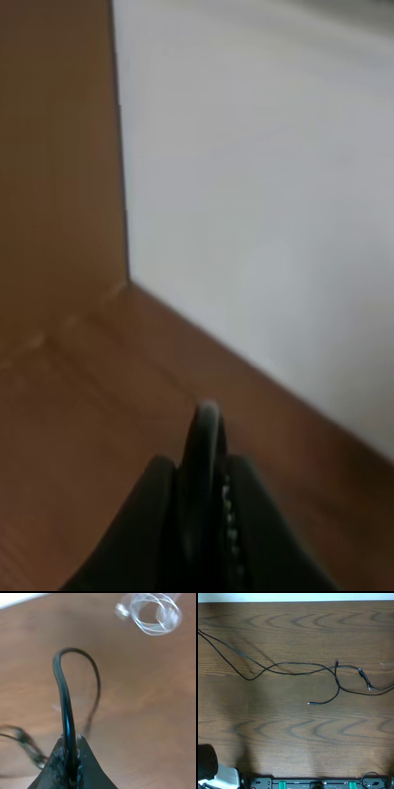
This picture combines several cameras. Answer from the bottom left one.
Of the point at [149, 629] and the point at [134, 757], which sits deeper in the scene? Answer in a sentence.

Comparing the point at [149, 629] with the point at [134, 757], the object at greater depth is the point at [149, 629].

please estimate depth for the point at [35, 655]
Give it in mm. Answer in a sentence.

Looking through the camera, the point at [35, 655] is about 401 mm away.

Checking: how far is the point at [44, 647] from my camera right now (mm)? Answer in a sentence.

Looking through the camera, the point at [44, 647] is about 407 mm away.

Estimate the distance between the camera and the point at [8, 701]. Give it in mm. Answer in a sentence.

The camera sees the point at [8, 701] at a depth of 373 mm.

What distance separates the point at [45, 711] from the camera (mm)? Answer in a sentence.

From where the picture was taken, the point at [45, 711] is about 373 mm away.

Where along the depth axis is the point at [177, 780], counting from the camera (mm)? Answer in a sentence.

The range from the camera to the point at [177, 780] is 359 mm.

